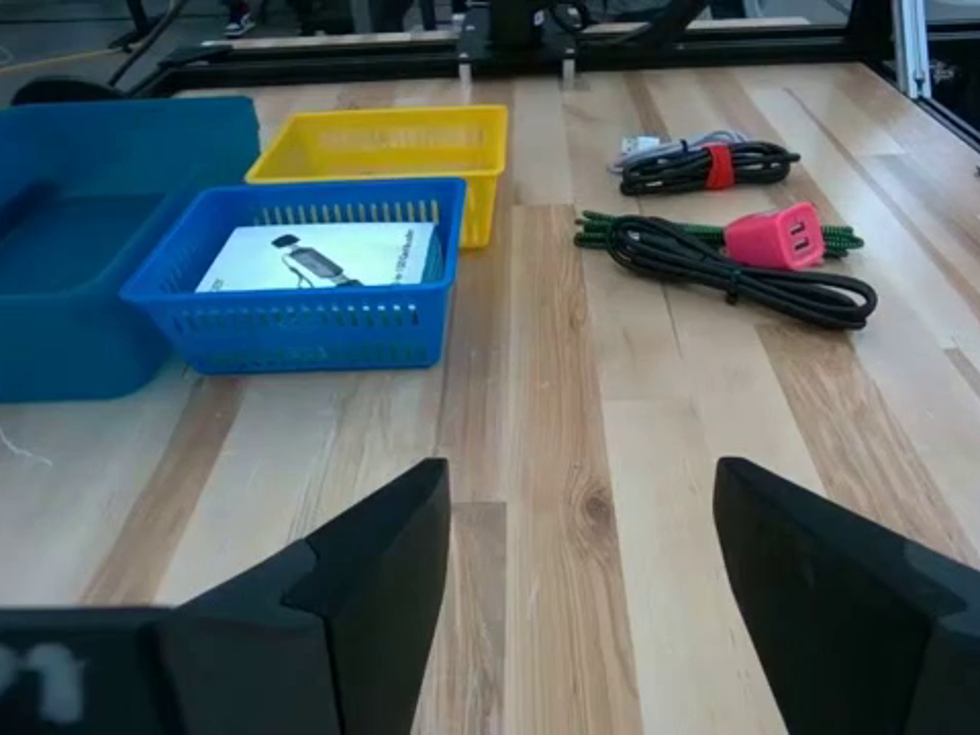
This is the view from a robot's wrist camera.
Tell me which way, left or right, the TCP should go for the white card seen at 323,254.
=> Left, that's it.
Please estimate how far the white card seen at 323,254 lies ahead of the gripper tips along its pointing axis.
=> Approx. 0.263 metres.
